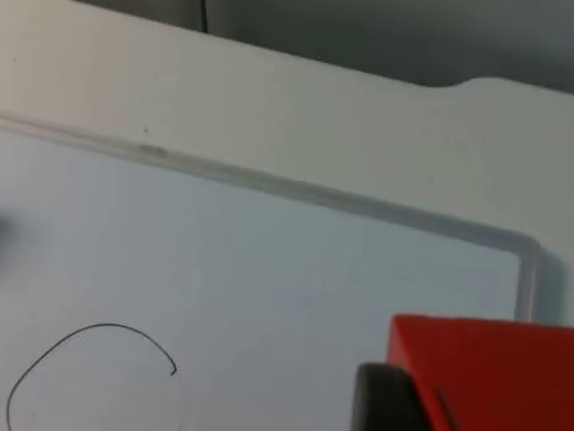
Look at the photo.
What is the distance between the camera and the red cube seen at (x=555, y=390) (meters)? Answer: 0.11 meters
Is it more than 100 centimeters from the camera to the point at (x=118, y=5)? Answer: No
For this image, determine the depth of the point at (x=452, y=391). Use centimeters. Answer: 11 centimeters
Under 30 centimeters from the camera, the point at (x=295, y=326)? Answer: No
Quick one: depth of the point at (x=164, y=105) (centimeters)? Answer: 64 centimeters
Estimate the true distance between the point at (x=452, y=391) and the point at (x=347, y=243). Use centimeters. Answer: 45 centimeters
